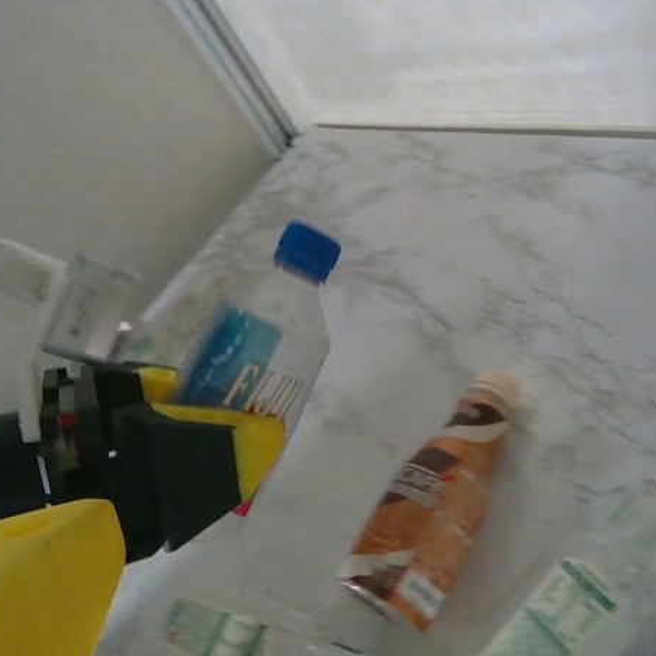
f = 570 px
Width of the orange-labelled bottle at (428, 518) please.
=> 5.4 centimetres.
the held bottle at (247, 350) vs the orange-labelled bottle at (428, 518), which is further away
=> The orange-labelled bottle.
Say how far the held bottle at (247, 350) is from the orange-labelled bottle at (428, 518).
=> 13.6 centimetres.
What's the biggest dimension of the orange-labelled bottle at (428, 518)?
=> 16.7 centimetres.
